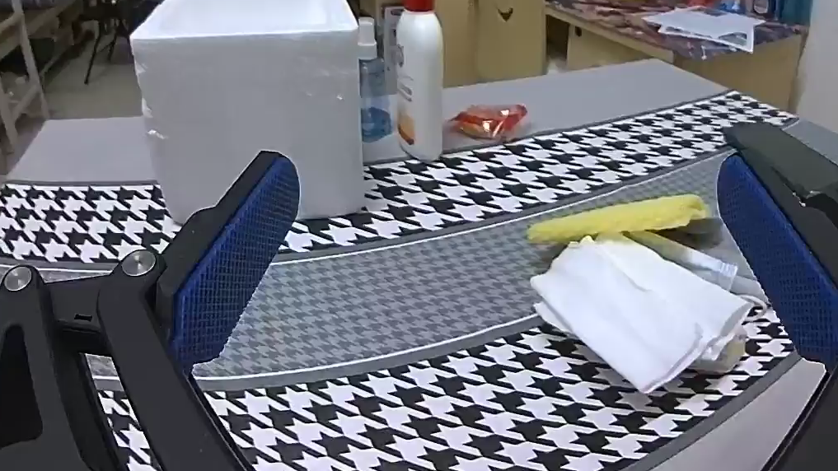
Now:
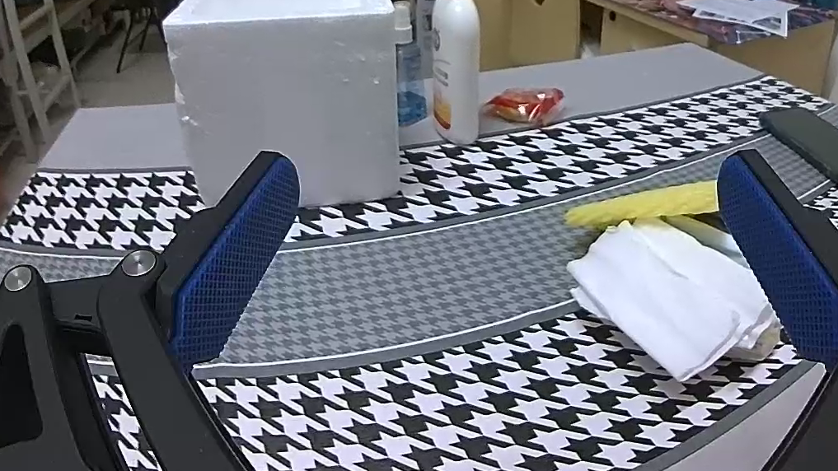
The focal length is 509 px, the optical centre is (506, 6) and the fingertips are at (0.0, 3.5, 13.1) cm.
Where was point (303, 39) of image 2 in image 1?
[269, 55]
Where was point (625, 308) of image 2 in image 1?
[590, 321]
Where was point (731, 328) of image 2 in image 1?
[694, 340]
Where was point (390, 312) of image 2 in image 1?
[356, 326]
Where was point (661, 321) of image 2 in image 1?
[626, 334]
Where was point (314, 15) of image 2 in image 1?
[280, 31]
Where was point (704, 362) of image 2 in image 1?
[669, 374]
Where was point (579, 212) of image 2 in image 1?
[543, 228]
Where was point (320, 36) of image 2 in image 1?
[285, 51]
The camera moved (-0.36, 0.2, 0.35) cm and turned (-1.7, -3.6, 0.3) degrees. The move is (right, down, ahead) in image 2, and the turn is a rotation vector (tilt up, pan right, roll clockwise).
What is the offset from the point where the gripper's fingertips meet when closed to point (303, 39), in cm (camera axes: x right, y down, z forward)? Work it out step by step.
Match in image 1: (269, 55)
Lens distortion: too large to triangulate
Estimated depth ≈ 33.3 cm
Right of the camera ≈ -14.1 cm
Down from the camera ≈ 2.3 cm
Offset = (right, down, depth) - fingertips = (-14.1, 2.3, 33.3) - (0.0, 3.5, 13.1) = (-14.1, -1.2, 20.2) cm
If I closed now, would that point be between the fingertips? no
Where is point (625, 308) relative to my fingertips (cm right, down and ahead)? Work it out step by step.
Match in image 1: (590, 321)
Lens distortion: too large to triangulate
Estimated depth ≈ 23.6 cm
Right of the camera ≈ 6.5 cm
Down from the camera ≈ 16.5 cm
Offset = (right, down, depth) - fingertips = (6.5, 16.5, 23.6) - (0.0, 3.5, 13.1) = (6.5, 13.0, 10.5) cm
If I closed now, would that point be between the fingertips? no
